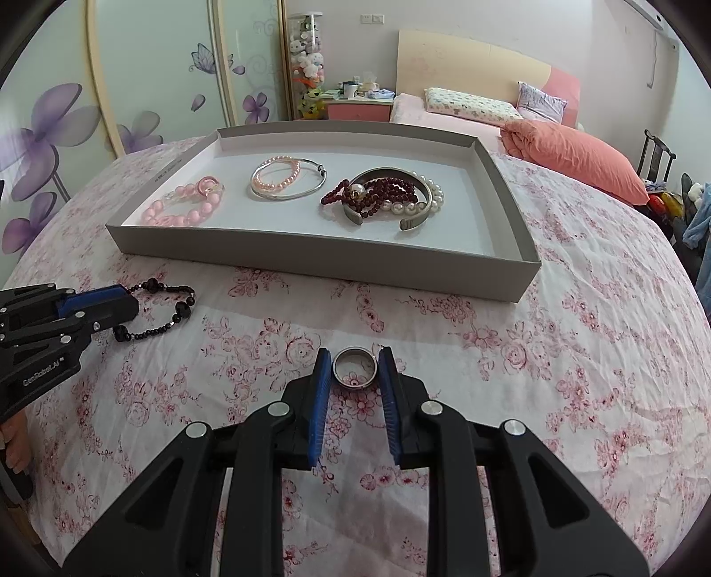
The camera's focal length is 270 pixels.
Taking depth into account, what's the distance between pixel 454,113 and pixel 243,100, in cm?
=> 130.0 cm
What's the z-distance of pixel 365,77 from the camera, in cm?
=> 163.0 cm
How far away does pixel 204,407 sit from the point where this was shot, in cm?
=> 11.1 cm
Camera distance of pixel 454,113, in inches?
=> 52.7 in
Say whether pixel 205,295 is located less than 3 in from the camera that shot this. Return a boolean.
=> False
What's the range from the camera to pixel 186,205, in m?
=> 0.217 m
